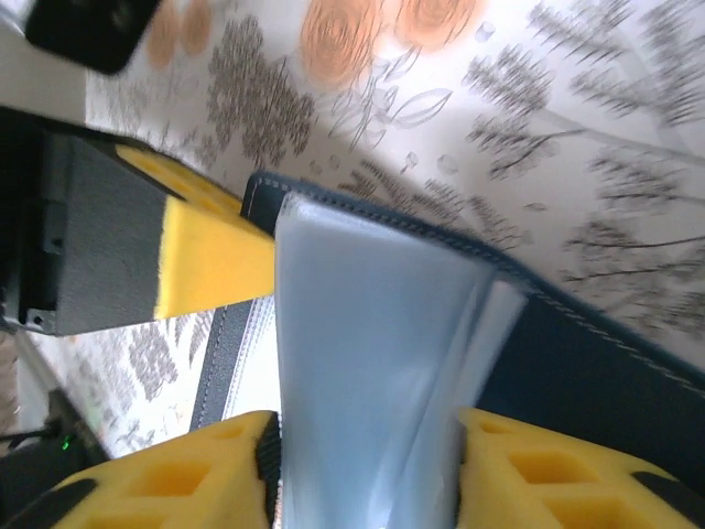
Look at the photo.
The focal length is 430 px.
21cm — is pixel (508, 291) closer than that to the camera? yep
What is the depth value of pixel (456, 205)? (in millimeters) 128mm, roughly.
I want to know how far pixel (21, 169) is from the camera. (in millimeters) Looks like 124mm.
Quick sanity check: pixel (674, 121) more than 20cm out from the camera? nope
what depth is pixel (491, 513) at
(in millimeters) It's roughly 66mm from the lens.
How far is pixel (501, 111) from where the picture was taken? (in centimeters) Estimated at 11.6cm.
